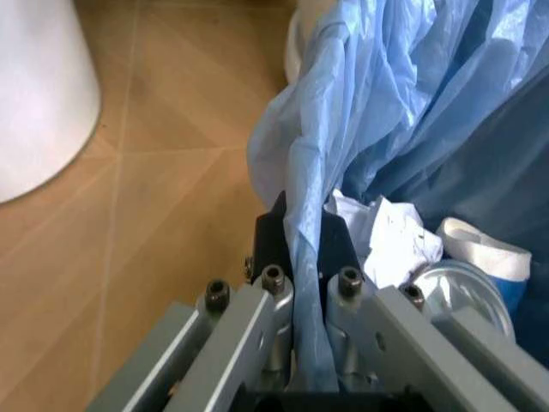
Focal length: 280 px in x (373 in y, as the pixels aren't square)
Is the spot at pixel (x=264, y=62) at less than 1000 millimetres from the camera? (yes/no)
Yes.
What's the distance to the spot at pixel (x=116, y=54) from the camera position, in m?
0.620
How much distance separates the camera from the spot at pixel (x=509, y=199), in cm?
18.9
